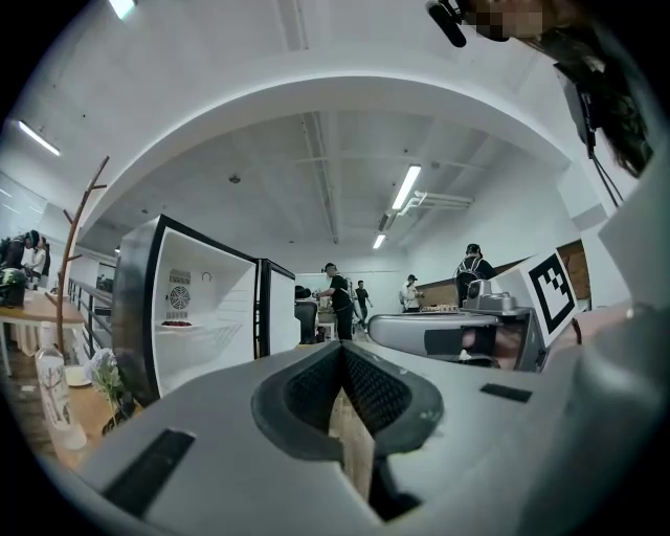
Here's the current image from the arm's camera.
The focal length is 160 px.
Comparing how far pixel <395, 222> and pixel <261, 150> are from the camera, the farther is pixel <395, 222>.
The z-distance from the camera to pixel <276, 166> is 2.5 meters.
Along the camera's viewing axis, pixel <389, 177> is 2.8 meters out.
